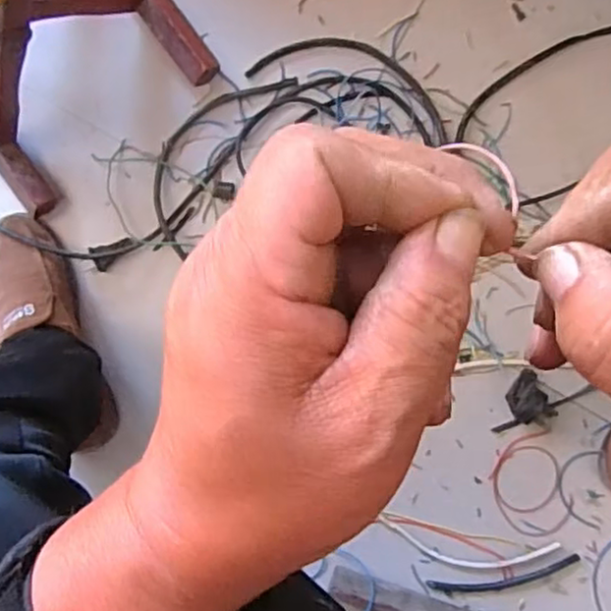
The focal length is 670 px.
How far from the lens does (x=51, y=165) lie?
0.70m

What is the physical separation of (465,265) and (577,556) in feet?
1.99

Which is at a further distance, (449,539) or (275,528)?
(449,539)

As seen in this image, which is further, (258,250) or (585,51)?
(585,51)

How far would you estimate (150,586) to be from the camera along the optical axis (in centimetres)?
17.5

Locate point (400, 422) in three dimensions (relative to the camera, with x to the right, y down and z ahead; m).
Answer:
(0.022, 0.028, 0.159)

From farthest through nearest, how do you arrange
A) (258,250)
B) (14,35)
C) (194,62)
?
(194,62)
(14,35)
(258,250)

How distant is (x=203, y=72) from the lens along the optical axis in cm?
67.6

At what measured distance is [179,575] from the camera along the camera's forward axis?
0.569ft

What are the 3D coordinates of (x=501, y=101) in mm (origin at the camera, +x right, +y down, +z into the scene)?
(189, -196, 684)

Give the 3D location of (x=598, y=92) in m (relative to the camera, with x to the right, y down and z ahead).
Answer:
(0.279, -0.201, 0.680)

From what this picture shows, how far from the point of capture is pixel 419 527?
2.273 ft

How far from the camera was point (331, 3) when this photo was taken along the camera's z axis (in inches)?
27.14

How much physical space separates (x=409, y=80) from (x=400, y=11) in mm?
66

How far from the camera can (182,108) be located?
2.329 feet

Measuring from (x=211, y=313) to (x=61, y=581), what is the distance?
0.10 metres

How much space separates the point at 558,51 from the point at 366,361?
623 mm

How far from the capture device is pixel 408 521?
695mm

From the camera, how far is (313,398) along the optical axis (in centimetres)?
15.9

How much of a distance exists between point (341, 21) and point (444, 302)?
590 mm

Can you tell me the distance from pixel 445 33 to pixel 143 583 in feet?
2.08

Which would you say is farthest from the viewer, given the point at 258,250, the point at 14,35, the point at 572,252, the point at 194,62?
the point at 194,62

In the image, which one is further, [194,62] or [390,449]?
[194,62]
